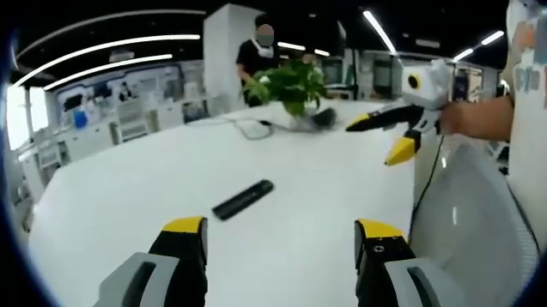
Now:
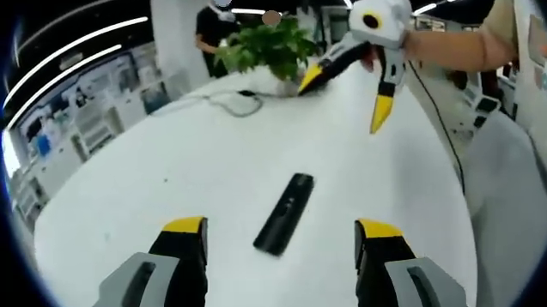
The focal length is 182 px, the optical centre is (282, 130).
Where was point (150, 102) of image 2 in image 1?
[190, 116]
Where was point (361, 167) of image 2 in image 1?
[317, 188]
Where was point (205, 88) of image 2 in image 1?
[236, 113]
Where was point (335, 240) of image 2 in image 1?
[264, 226]
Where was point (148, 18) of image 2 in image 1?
[200, 37]
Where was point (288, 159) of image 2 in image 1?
[267, 172]
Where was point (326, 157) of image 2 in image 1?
[295, 176]
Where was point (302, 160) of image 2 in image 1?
[276, 175]
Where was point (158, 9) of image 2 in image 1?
[209, 31]
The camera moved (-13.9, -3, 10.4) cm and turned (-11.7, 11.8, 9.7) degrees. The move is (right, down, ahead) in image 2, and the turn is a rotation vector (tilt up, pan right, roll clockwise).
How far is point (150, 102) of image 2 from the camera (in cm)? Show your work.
In image 1: (190, 116)
Lens distortion: too large to triangulate
Depth ≈ 227.3 cm
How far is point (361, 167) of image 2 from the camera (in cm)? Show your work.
In image 1: (317, 188)
Lens distortion: too large to triangulate
Depth ≈ 31.5 cm
